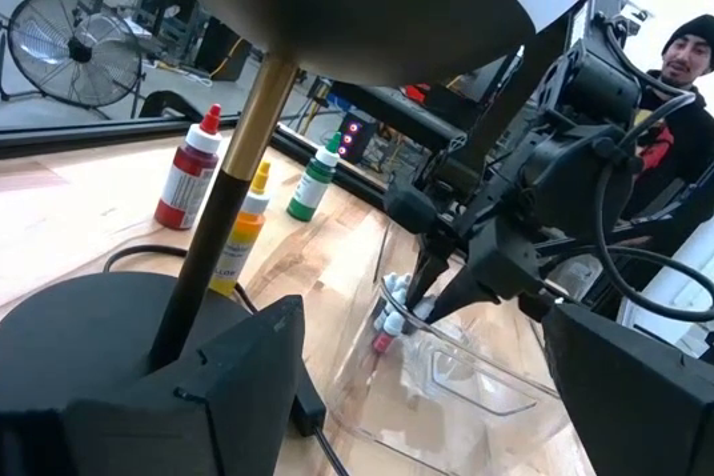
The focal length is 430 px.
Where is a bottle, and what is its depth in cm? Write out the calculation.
Pixel: (195, 158)
Edge pixels: (170, 226), (216, 104)
Span in pixels = √((216 - 170)² + (226 - 104)²) = 130 px
Actual span ≈ 12.5 cm
Depth = focal length × actual span / span in pixels = 430 × 12.5 / 130 = 41.3 cm
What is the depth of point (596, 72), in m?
0.311
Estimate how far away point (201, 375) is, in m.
0.064
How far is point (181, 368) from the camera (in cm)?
6.6
